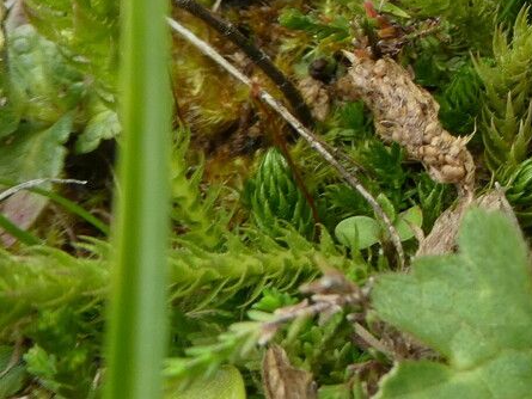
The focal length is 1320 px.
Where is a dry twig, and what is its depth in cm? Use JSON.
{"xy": [297, 128], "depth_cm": 8.5}
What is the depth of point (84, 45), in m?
0.08
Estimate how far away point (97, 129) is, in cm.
9.2
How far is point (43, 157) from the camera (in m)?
0.09
